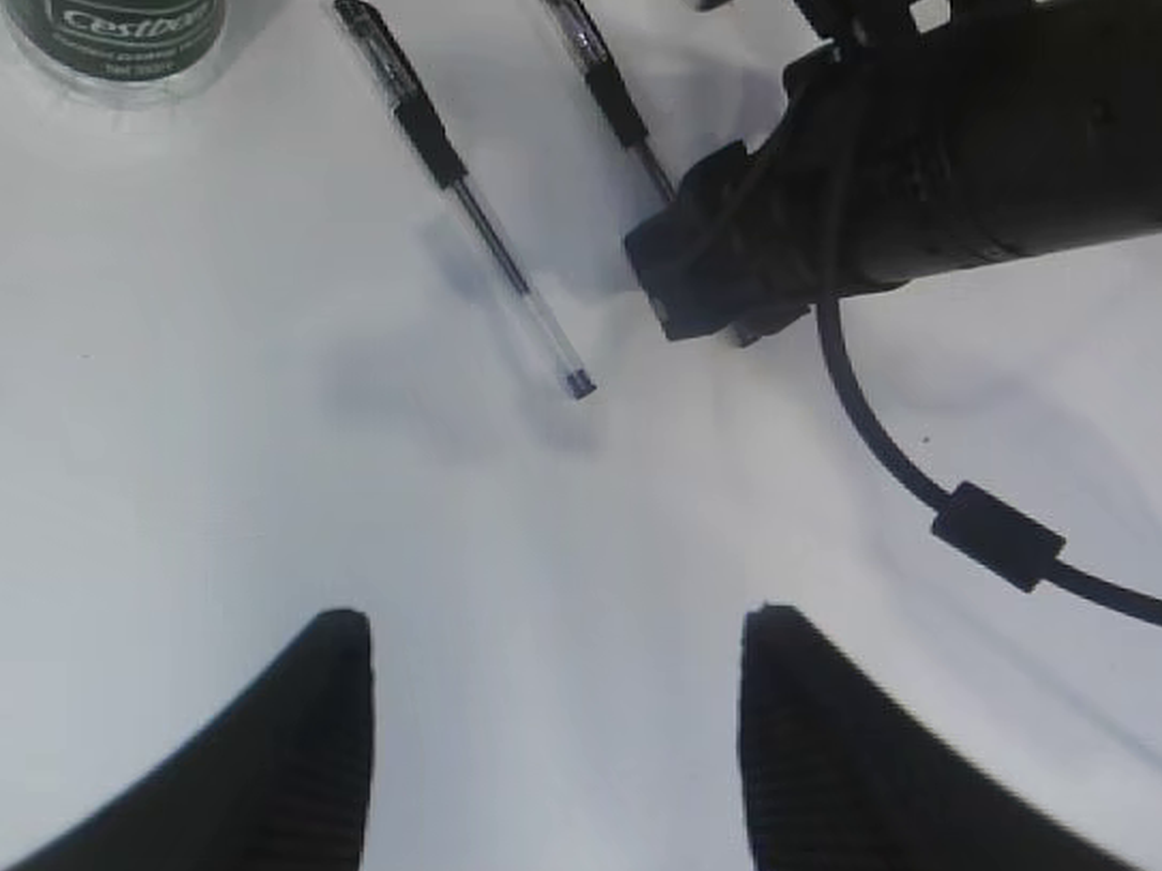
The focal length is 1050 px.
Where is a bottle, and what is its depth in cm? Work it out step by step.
Location: (114, 7)
Opposite edges: (7, 17), (223, 17)
Size in pixels = 223 - 7 = 216 px
Physical size: about 5.5 cm
Distance = focal length * physical size / size in pixels = 1050 * 5.5 / 216 = 26.7 cm
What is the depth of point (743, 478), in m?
0.370
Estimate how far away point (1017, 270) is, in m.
0.433
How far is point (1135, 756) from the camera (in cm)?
41.1
